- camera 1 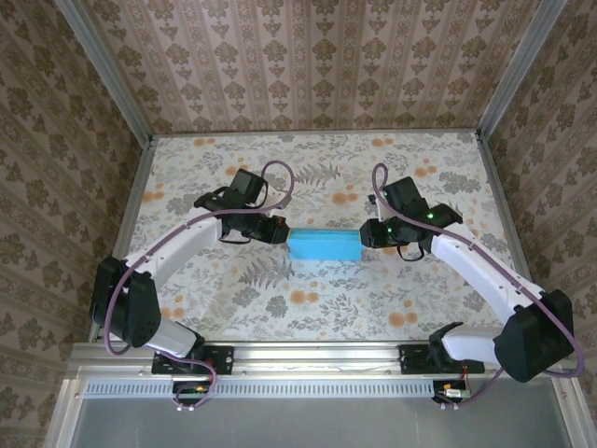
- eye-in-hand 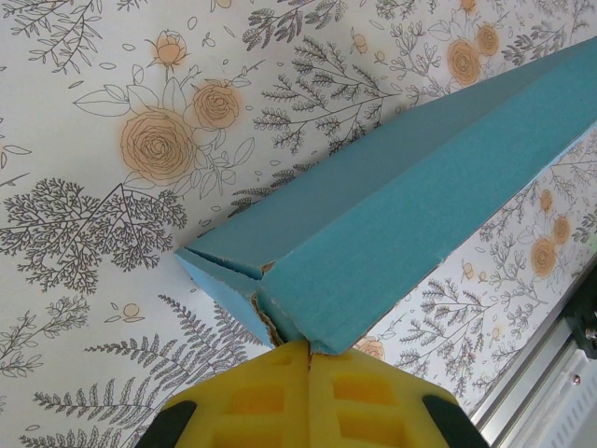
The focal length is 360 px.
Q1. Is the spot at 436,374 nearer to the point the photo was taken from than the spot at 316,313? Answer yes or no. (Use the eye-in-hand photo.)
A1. No

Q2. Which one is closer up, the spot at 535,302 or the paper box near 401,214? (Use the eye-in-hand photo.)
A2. The paper box near 401,214

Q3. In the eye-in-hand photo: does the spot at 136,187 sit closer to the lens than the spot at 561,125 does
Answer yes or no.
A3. No

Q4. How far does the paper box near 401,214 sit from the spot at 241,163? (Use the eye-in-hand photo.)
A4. 13.8 cm

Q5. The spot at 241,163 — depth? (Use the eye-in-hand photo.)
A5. 22.2 cm

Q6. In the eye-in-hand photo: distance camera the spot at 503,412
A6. 32.6 cm

